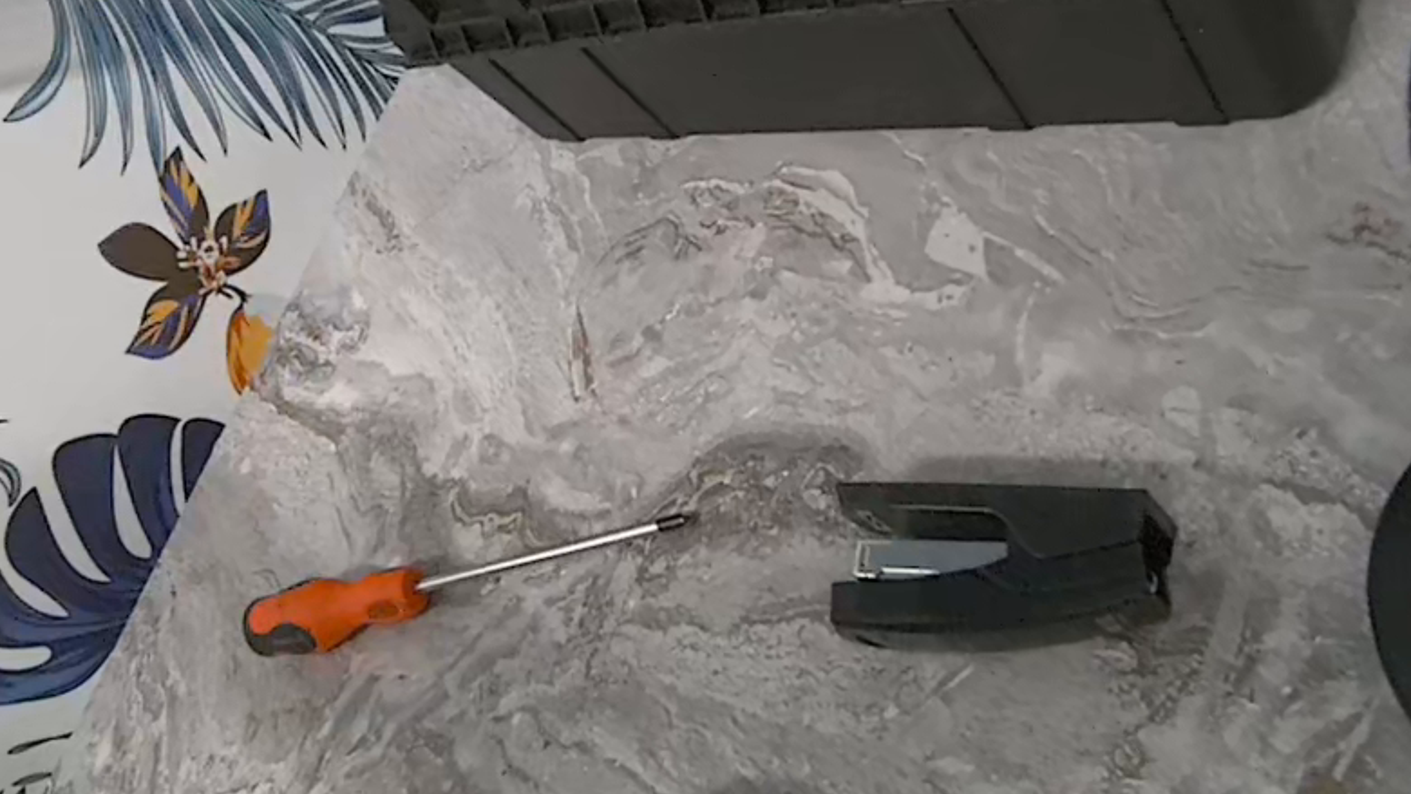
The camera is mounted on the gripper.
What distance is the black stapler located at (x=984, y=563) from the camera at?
37.3 centimeters

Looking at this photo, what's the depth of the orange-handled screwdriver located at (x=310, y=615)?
58.8 centimeters

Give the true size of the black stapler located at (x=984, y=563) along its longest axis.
10.3 centimeters

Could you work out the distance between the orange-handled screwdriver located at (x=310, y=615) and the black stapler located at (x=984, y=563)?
33.8 centimeters

